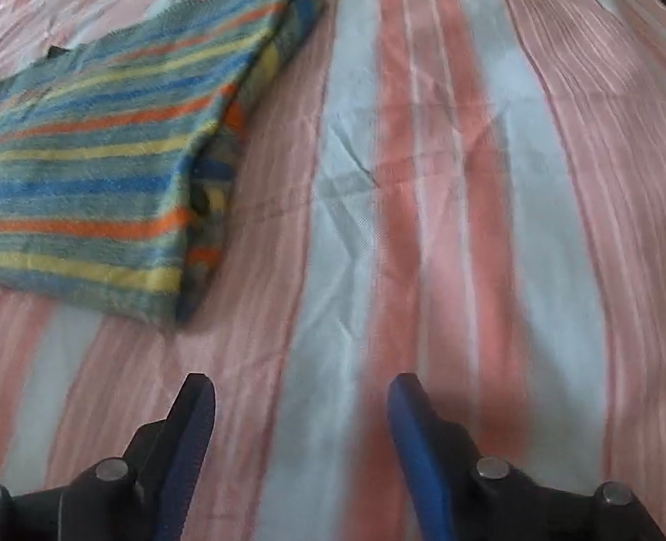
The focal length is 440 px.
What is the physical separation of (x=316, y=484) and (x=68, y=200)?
18.6 centimetres

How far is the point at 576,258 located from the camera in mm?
133

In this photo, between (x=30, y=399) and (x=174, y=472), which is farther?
(x=30, y=399)

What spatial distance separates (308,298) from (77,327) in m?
0.098

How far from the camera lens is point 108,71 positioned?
271 millimetres

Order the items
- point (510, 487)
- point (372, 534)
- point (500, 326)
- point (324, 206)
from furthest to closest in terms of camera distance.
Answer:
point (324, 206) > point (500, 326) > point (372, 534) > point (510, 487)

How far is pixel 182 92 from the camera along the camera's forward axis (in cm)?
22.6

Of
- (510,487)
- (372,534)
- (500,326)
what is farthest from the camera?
(500,326)

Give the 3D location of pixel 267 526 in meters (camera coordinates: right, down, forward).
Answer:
(-0.018, 0.075, 0.111)

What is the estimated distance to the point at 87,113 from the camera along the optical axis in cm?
24.4

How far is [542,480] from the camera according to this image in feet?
0.335

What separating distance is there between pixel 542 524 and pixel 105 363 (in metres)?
0.152

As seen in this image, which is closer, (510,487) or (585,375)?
(510,487)

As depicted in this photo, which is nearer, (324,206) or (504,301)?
(504,301)

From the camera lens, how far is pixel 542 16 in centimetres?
20.9

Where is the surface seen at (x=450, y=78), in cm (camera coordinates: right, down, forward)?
(5.7, -9.1, 19.0)

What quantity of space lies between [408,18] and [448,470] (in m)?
0.235

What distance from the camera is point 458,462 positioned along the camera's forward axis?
0.078 meters

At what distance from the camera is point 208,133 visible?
19.3cm

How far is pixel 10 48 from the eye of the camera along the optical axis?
0.412m

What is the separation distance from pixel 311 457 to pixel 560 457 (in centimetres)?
7.3

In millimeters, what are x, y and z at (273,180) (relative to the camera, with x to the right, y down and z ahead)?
(-25, -38, 183)

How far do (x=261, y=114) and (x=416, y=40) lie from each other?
93mm
